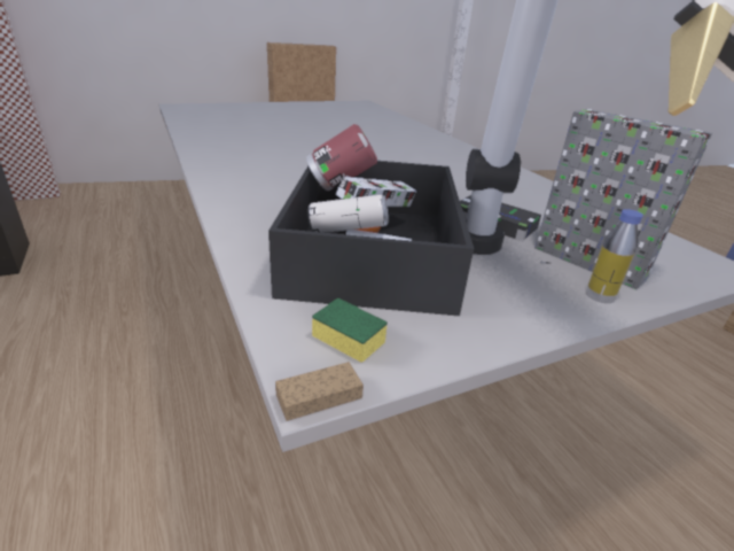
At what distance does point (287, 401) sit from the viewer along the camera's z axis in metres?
0.505

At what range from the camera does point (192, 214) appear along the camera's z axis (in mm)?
2546

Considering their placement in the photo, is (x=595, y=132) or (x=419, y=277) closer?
(x=419, y=277)

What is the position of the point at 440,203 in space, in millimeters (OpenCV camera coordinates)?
(165, -160, 1005)

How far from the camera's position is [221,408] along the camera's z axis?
1361 millimetres

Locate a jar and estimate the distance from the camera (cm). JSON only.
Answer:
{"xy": [342, 157], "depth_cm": 87.0}

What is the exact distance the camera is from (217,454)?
1.223 m

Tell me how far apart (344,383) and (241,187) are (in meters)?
0.750

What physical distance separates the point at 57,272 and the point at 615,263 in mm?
2115

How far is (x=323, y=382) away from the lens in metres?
0.533

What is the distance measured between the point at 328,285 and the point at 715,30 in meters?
0.525

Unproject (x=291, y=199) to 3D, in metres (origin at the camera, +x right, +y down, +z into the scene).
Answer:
(-0.128, -0.130, 0.768)

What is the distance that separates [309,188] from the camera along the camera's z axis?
914 mm

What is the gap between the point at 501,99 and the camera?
0.749 m

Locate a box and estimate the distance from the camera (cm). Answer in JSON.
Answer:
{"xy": [615, 181], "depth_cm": 78.6}

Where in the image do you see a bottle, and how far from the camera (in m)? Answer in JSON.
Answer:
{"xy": [615, 258], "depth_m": 0.731}

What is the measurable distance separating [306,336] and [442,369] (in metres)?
0.194

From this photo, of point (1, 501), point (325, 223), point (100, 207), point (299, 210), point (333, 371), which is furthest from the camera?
point (100, 207)

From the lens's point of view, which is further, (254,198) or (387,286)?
(254,198)

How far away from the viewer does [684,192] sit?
74.7 cm
